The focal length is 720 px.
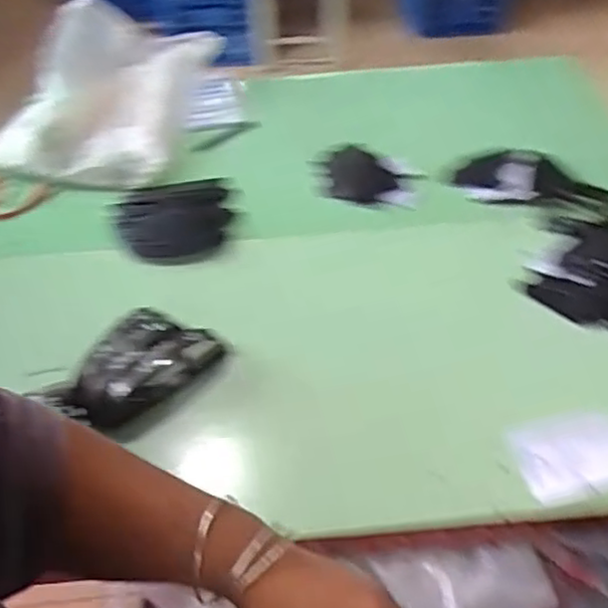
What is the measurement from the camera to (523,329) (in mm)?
1121

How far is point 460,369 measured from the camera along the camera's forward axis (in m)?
1.181

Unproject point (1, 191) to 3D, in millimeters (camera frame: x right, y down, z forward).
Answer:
(-485, -180, 1149)

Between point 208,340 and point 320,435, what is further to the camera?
point 320,435

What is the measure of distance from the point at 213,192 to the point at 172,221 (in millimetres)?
93

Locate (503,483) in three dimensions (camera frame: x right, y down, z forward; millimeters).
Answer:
(318, 286, 1158)

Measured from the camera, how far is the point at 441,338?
1.187 metres

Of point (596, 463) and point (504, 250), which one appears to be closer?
point (596, 463)

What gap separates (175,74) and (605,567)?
98.4 centimetres

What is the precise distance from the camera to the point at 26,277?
110.1 cm

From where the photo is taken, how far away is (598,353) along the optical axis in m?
1.067

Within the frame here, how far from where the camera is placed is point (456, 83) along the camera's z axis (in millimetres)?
1364

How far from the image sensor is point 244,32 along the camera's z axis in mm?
2268

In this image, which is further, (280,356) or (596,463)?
(280,356)

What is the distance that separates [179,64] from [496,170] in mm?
571

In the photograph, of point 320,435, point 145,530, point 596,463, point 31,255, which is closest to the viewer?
point 145,530

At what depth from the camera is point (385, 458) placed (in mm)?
1197

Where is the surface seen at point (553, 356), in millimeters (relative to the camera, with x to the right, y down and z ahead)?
(382, 81, 1106)

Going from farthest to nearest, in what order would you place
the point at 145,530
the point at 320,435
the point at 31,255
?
the point at 320,435, the point at 31,255, the point at 145,530

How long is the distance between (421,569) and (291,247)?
1.749 ft

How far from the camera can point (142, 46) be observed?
4.211 feet

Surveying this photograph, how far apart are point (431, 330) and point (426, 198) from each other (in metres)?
0.223

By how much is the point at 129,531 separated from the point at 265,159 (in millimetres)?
906
